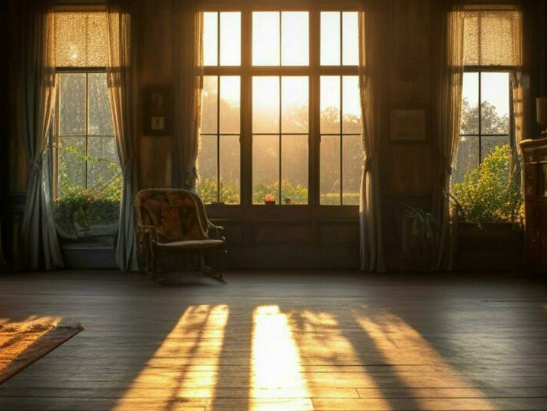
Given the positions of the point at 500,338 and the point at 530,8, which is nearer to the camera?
the point at 500,338

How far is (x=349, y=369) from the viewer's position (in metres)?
4.08

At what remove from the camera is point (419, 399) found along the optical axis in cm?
350

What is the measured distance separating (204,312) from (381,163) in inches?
146

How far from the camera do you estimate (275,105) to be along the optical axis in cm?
924

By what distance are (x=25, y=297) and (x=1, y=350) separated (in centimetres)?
234

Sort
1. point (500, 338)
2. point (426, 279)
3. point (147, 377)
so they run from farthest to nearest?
point (426, 279)
point (500, 338)
point (147, 377)

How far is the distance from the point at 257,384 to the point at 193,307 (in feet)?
8.48

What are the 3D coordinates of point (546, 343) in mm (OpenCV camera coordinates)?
(1623, 818, 4812)

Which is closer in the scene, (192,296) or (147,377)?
(147,377)

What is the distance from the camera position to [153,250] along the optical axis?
25.7 feet

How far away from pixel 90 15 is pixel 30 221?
2.40 meters

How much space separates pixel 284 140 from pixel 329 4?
1623 millimetres

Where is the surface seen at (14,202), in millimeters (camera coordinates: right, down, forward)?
(-2905, -39, 9096)

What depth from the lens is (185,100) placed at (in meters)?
9.01

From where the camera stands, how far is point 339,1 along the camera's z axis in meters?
9.07

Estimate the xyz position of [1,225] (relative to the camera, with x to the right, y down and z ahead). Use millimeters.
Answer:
(-3048, 226, 9093)

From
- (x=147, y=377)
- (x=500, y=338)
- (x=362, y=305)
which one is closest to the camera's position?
(x=147, y=377)

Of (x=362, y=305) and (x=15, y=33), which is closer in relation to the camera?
(x=362, y=305)

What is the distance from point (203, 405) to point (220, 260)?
4804 millimetres

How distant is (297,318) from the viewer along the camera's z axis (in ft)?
18.8

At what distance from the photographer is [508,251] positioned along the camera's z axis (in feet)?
29.4

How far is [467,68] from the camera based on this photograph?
8.99 meters
